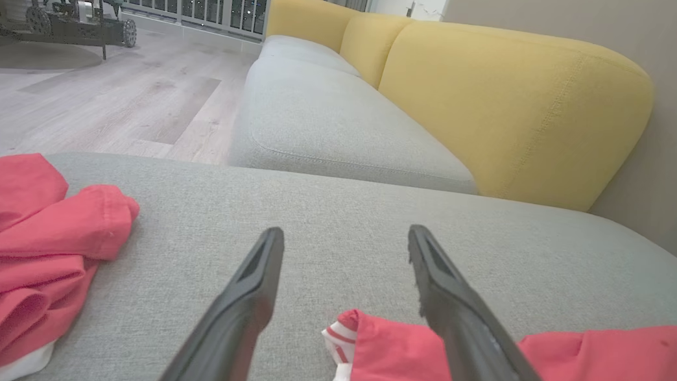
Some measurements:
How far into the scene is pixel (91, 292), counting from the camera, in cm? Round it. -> It's 21cm away.
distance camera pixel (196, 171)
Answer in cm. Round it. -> Maybe 37cm.
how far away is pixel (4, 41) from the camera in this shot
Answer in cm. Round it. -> I'd estimate 166cm.
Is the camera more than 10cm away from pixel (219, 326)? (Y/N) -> N.
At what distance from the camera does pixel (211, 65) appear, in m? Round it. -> Roughly 2.29m.
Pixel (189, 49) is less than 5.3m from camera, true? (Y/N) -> Y.
